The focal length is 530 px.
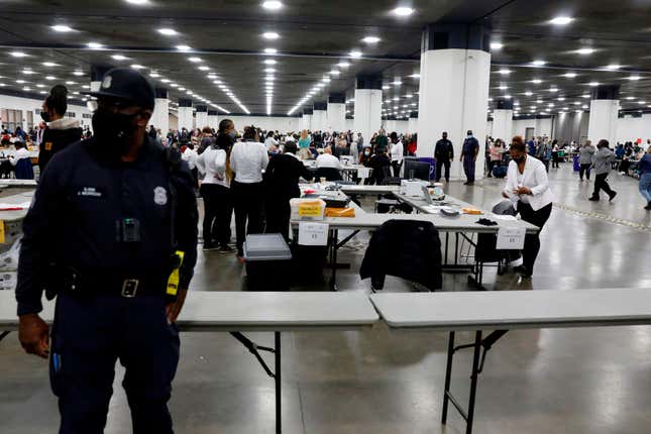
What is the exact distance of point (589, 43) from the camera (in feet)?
50.2

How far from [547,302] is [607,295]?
48cm

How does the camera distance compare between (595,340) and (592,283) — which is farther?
(592,283)

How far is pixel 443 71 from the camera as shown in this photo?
1405cm

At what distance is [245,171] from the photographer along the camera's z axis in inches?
242

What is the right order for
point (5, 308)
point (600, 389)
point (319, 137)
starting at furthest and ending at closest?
point (319, 137) → point (600, 389) → point (5, 308)

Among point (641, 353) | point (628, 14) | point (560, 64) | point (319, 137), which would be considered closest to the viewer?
point (641, 353)

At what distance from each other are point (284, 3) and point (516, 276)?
26.4ft

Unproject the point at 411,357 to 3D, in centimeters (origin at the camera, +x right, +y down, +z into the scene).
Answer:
(60, 98, 371)

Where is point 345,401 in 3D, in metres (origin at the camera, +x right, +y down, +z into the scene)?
(0.12, 1.05, 3.05)

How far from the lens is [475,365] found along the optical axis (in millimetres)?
2639

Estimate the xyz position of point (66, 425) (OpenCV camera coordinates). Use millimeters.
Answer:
(-810, 651, 1664)

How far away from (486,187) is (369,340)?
11.9 metres

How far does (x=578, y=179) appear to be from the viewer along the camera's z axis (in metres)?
20.5

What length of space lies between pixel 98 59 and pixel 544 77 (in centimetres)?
1816

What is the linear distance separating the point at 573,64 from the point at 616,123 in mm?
7989

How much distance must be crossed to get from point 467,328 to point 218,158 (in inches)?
180

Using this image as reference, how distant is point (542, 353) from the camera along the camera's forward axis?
12.7 feet

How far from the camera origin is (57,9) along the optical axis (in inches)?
478

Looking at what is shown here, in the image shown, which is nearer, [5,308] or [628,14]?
[5,308]

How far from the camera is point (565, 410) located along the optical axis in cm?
303

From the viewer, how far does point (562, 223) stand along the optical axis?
9.73 metres

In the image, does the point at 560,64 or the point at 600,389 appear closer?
the point at 600,389
